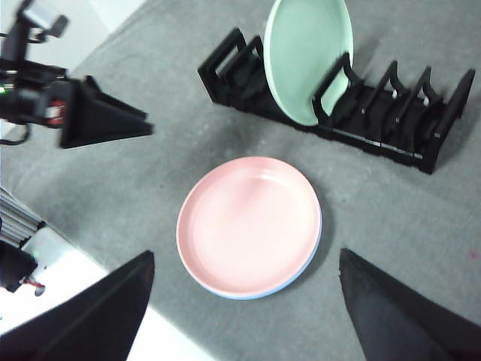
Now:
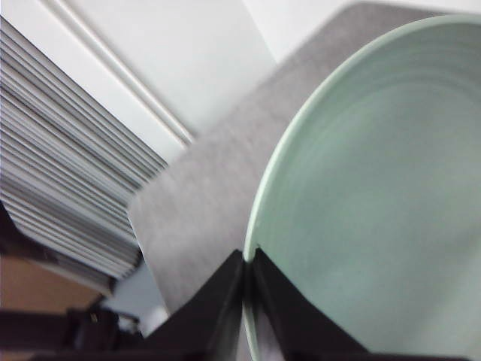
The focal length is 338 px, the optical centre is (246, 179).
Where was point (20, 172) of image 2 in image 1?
out of view
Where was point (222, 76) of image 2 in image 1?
[67, 62]
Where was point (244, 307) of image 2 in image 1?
on the gripper
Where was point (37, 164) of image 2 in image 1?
out of view
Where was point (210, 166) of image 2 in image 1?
hidden
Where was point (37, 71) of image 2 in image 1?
out of view
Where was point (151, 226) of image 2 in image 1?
[14, 167]
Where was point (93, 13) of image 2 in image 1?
out of view
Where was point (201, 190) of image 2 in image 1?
hidden
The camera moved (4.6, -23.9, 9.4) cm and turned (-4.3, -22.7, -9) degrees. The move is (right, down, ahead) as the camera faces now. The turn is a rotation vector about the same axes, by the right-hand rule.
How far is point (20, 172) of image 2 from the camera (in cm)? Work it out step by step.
Match in image 1: out of view, so can't triangulate
Depth ≈ 132.3 cm
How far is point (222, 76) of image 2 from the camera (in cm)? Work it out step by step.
Match in image 1: (67, 62)
Lens distortion: small
With the camera's turn undone = (67, 62) rotated by (4.3, 22.7, 9) degrees = (232, 32)
Parallax in y = 32 - 76 = -44 px
Pixels from centre = 32 - 179 = -147 px
Depth = (focal length * move down - pixels from centre * move ahead) / parallax = (338 * (-23.9) - (-147) * 9.4) / (-44) = (-8078.2 - (-1381.8)) / (-44) = -6696.4 / (-44) = 152.2 cm
